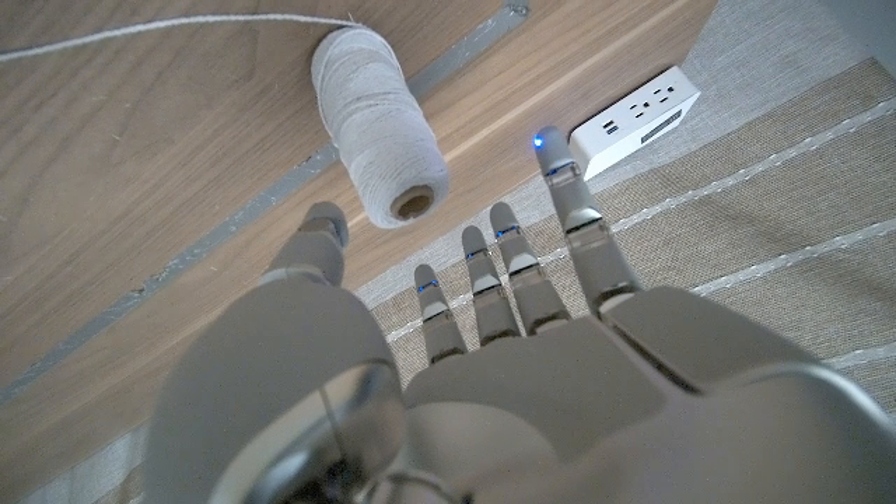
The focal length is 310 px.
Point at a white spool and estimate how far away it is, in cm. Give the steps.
Position in the image: (371, 114)
Endpoints: (335, 144), (417, 105)
Span in pixels = √((417 - 335)² + (144 - 105)²) = 91 px
True span ≈ 4.6 cm
Distance = focal length · true span / span in pixels = 310 · 4.6 / 91 = 15.7 cm
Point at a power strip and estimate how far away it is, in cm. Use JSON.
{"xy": [646, 114], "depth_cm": 36.8}
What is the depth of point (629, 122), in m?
0.372
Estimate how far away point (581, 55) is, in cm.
28.8
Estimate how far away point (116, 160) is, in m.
0.178
